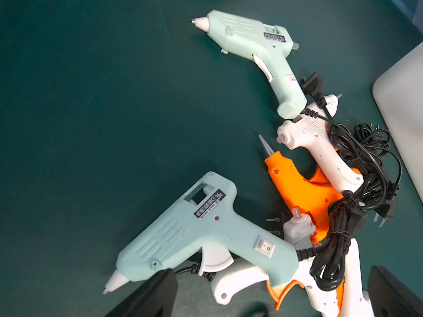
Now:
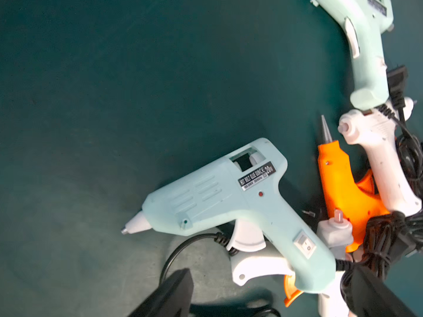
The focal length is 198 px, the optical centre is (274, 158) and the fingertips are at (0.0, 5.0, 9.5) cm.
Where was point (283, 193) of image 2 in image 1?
[241, 210]
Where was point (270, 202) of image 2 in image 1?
[226, 222]
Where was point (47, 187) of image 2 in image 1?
[29, 278]
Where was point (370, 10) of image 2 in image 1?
[270, 43]
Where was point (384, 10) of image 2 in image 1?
[283, 38]
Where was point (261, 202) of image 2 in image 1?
[218, 225]
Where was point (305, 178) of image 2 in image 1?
[263, 191]
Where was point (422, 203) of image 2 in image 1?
[363, 176]
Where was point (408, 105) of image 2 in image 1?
[331, 101]
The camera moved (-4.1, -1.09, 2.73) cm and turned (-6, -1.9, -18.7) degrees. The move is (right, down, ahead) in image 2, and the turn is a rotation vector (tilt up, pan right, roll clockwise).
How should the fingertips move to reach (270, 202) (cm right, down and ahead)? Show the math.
Same point in image 1: (226, 222)
Lens distortion: small
Without the rotation = (226, 222) rotated by (6, 1.9, 18.7) degrees = (220, 183)
Parallax in x = 220 - 270 = -50 px
Pixels from centre = 220 - 274 = -54 px
Depth = (focal length * move right - pixels from centre * move ahead) / parallax = (198 * (-4.1) - (-54) * 2.73) / (-50) = (-811.8 - (-147.42)) / (-50) = -664.38 / (-50) = 13.3 cm
Right of the camera ≈ -0.2 cm
Down from the camera ≈ 2.8 cm
Offset = (right, down, depth) - fingertips = (-0.2, 2.8, 13.3) - (0.0, 5.0, 9.5) = (-0.2, -2.2, 3.8) cm
Between the fingers? no
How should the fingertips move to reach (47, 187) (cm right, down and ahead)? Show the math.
Same point in image 1: (29, 278)
Lens distortion: small, but non-square pixels can throw off triangulation
Estimated depth ≈ 11.3 cm
Right of the camera ≈ -13.0 cm
Down from the camera ≈ 1.5 cm
Offset = (right, down, depth) - fingertips = (-13.0, 1.5, 11.3) - (0.0, 5.0, 9.5) = (-13.0, -3.5, 1.8) cm
Between the fingers? no
